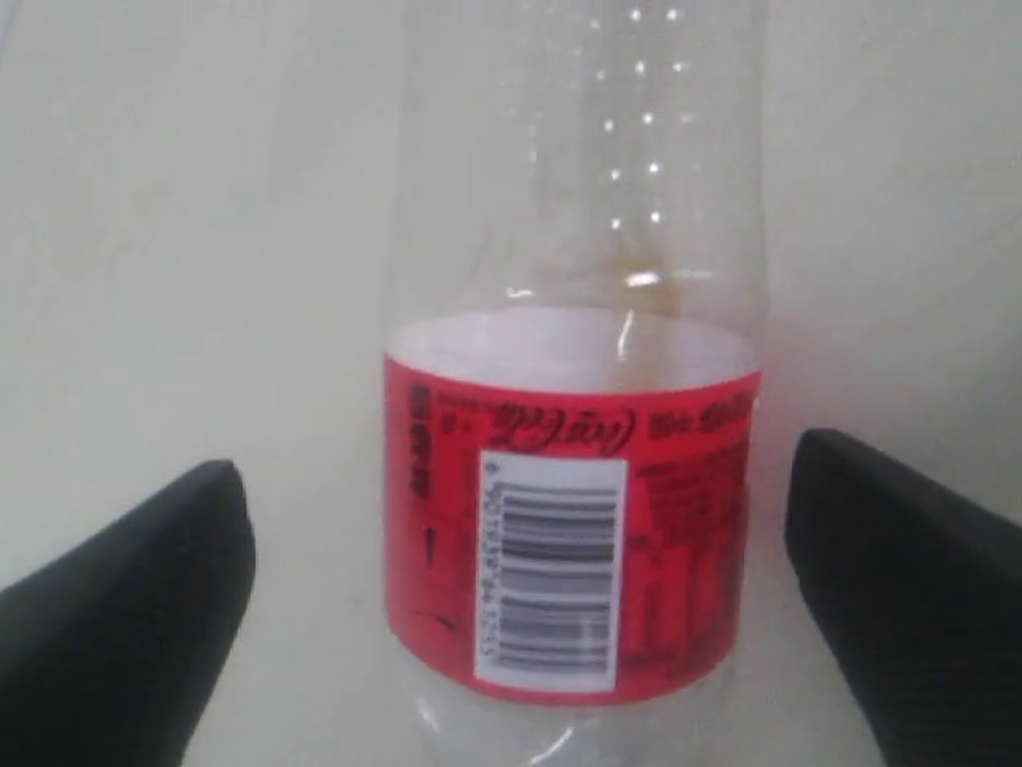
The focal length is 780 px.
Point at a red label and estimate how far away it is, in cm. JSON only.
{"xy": [665, 568], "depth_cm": 11.0}
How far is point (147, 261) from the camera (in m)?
0.260
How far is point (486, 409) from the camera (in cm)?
10.7
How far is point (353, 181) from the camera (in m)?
0.203
